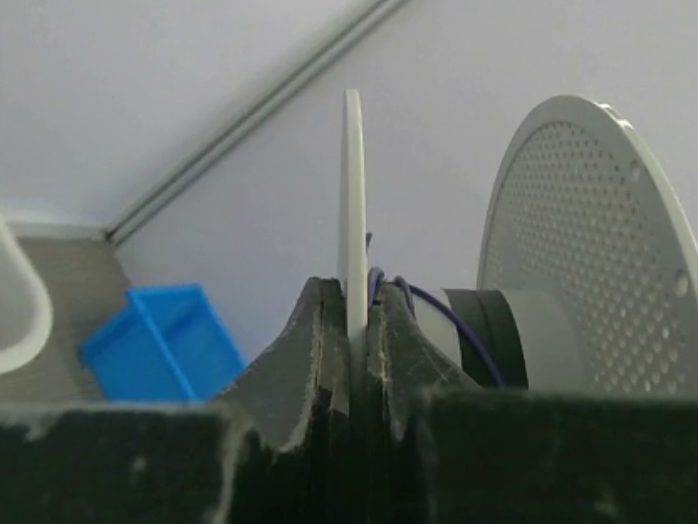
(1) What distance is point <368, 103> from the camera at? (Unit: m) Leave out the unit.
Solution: 0.94
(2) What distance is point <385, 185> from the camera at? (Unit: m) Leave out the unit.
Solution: 0.93
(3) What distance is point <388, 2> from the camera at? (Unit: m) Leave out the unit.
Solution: 0.91
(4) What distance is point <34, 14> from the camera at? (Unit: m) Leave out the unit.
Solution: 0.62
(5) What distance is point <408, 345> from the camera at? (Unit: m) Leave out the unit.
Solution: 0.10
